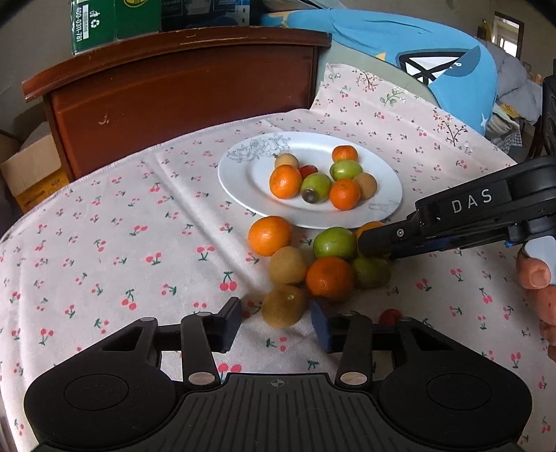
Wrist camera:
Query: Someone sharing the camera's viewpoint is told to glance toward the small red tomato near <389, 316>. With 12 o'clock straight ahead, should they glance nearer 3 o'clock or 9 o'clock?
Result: 3 o'clock
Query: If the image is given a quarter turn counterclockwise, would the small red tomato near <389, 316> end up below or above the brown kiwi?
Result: Above
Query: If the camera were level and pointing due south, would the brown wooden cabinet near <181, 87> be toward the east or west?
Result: East
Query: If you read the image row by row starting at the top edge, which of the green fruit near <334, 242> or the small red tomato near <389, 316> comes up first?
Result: The green fruit
